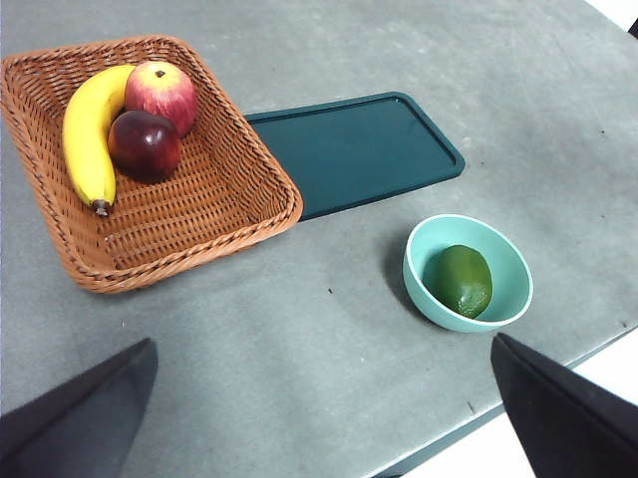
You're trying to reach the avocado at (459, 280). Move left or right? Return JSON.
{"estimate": "right"}
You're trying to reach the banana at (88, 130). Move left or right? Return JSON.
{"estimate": "left"}
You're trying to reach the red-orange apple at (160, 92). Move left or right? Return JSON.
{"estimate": "left"}
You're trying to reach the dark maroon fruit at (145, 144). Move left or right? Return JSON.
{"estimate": "left"}
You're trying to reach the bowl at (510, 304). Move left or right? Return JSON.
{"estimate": "right"}
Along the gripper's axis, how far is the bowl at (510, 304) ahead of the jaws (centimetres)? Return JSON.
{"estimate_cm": 26.5}
